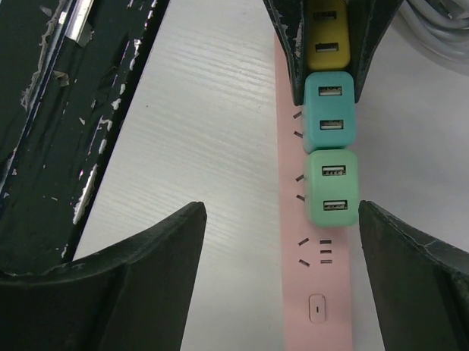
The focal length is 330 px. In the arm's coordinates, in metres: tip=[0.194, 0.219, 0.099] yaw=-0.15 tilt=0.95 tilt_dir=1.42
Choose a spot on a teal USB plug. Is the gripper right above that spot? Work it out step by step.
Teal USB plug: pixel (328, 115)
Going straight down, the gripper lands at: (281, 201)
Error right in the picture: about 0.025 m
Error up in the picture: about 0.047 m
Picture right, in the arm's axes = (cos(yaw), sin(yaw)) = (cos(-0.15), sin(-0.15)) = (0.989, -0.149)
Picture up, in the arm's axes = (-sin(yaw), cos(yaw)) = (0.149, 0.989)
Move = error right * picture right + error up * picture up = 0.025 * (0.989, -0.149) + 0.047 * (0.149, 0.989) = (0.032, 0.043) m
Goal = tip + move = (0.194, 0.219) + (0.032, 0.043) = (0.226, 0.262) m
Distance to move = sqrt(0.032^2 + 0.043^2) = 0.054 m
Lined up (within 0.02 m)? 0.054 >= 0.02, so no
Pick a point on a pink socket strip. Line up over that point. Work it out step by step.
Pink socket strip: pixel (315, 252)
Going straight down, the gripper lands at: (281, 201)
Error right in the picture: about 0.022 m
Error up in the picture: about -0.032 m
Picture right, in the arm's axes = (cos(yaw), sin(yaw)) = (cos(-0.15), sin(-0.15)) = (0.989, -0.149)
Picture up, in the arm's axes = (-sin(yaw), cos(yaw)) = (0.149, 0.989)
Move = error right * picture right + error up * picture up = 0.022 * (0.989, -0.149) + (-0.032) * (0.149, 0.989) = (0.017, -0.035) m
Goal = tip + move = (0.194, 0.219) + (0.017, -0.035) = (0.211, 0.184) m
Distance to move = sqrt(0.017^2 + (-0.035)^2) = 0.039 m
Lined up before the move (within 0.02 m)? 0.039 >= 0.02, so no
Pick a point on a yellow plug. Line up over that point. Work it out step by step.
Yellow plug: pixel (328, 38)
Going straight down, the gripper lands at: (281, 201)
Error right in the picture: about 0.026 m
Error up in the picture: about 0.089 m
Picture right, in the arm's axes = (cos(yaw), sin(yaw)) = (cos(-0.15), sin(-0.15)) = (0.989, -0.149)
Picture up, in the arm's axes = (-sin(yaw), cos(yaw)) = (0.149, 0.989)
Move = error right * picture right + error up * picture up = 0.026 * (0.989, -0.149) + 0.089 * (0.149, 0.989) = (0.039, 0.084) m
Goal = tip + move = (0.194, 0.219) + (0.039, 0.084) = (0.233, 0.303) m
Distance to move = sqrt(0.039^2 + 0.084^2) = 0.093 m
Lined up before the move (within 0.02 m)? 0.093 >= 0.02, so no
